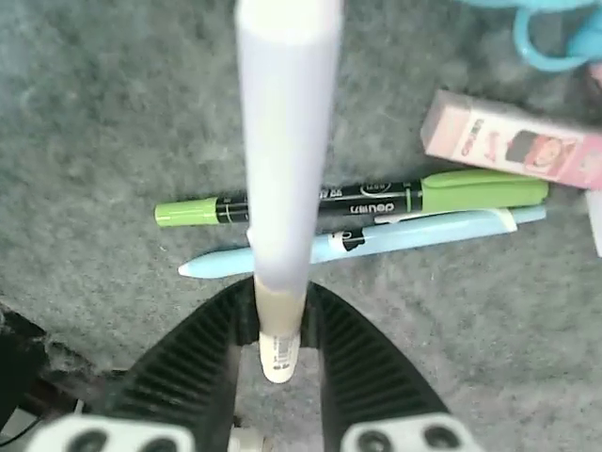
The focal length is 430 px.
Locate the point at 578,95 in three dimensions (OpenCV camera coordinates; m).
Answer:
(0.088, -0.039, 0.134)

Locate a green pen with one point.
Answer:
[376,200]

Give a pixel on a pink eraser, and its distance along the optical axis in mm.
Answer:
(512, 141), 134 mm

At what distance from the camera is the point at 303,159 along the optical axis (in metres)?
0.071

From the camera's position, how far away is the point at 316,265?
0.620 feet

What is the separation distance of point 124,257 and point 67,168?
0.048 metres

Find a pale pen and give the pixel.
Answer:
(282, 133)

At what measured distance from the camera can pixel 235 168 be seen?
161mm

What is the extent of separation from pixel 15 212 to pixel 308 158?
0.166 metres

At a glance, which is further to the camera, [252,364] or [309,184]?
[252,364]

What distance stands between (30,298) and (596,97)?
0.847 feet

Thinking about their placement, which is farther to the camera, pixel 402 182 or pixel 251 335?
pixel 402 182

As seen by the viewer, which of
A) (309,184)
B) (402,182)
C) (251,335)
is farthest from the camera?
(402,182)

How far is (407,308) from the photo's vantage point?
20.0cm

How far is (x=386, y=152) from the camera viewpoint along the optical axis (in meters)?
0.152

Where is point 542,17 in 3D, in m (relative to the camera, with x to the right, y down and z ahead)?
(0.070, -0.058, 0.122)

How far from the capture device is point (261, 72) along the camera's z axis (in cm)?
6.1

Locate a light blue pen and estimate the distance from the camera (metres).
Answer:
(376, 241), 0.171 metres

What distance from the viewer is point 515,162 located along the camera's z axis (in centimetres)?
13.9

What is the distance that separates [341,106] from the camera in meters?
0.144

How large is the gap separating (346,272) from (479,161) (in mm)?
76
